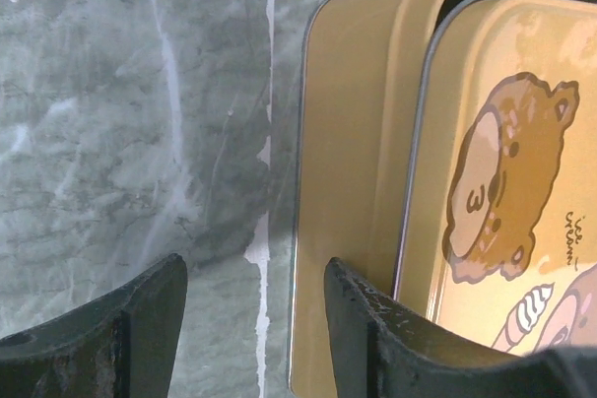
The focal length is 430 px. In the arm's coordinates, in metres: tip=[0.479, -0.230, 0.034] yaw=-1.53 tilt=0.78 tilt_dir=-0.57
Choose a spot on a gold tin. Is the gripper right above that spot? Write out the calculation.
Gold tin: pixel (375, 23)
Spot straight below the gripper: (235, 247)
Error right in the image: about 0.024 m
Error up in the image: about 0.077 m
Image right, in the arm's axes = (cos(yaw), sin(yaw)) = (cos(-1.53), sin(-1.53)) = (0.041, -0.999)
Image up, in the arm's axes = (-sin(yaw), cos(yaw)) = (0.999, 0.041)
Move = error right * image right + error up * image up = 0.024 * (0.041, -0.999) + 0.077 * (0.999, 0.041) = (0.078, -0.021) m
New position = tip + move = (0.479, -0.230) + (0.078, -0.021) = (0.557, -0.251) m
Distance to move = sqrt(0.078^2 + (-0.021)^2) = 0.081 m
Lined up (within 0.02 m)? 0.081 >= 0.02, so no
